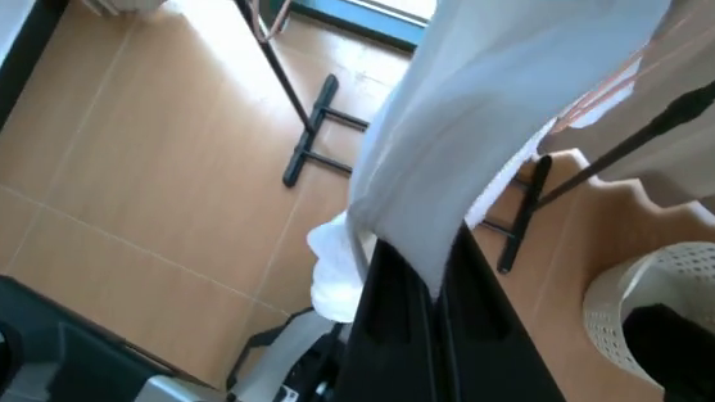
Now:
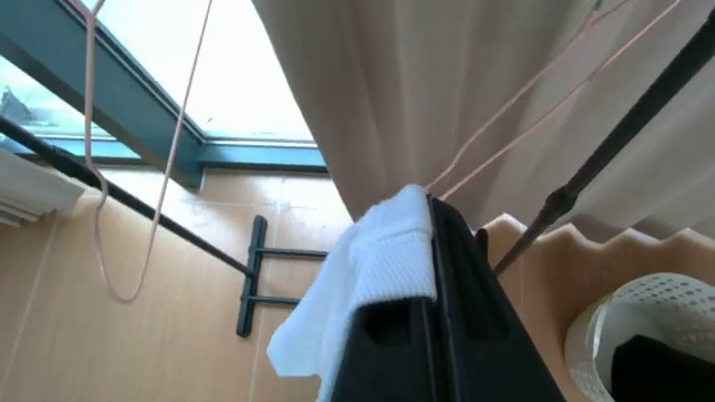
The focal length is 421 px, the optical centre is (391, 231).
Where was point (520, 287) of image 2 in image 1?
[565, 221]
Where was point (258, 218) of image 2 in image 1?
[331, 78]
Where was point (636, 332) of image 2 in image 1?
[660, 300]
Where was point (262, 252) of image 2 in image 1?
[326, 112]
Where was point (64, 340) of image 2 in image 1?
[124, 139]
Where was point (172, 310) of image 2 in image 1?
[228, 141]
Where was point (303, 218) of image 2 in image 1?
[374, 92]
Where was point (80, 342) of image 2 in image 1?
[137, 145]
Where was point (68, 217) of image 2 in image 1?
[147, 22]
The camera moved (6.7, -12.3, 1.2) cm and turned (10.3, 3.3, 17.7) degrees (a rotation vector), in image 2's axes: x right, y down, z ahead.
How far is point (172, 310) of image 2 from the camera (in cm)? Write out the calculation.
In image 1: (228, 141)
Lens distortion: small
With the camera's turn undone = (228, 141) rotated by (-10.3, -3.3, -17.7) degrees = (193, 273)
Shift in y = 273 - 310 = -37 px
Pixels from centre = 273 - 231 = 42 px
Depth = (focal length * move down - pixels from centre * move ahead) / shift = (421 * (-12.3) - 42 * 1.2) / (-37) = (-5178.3 - 50.4) / (-37) = -5228.7 / (-37) = 141.3 cm
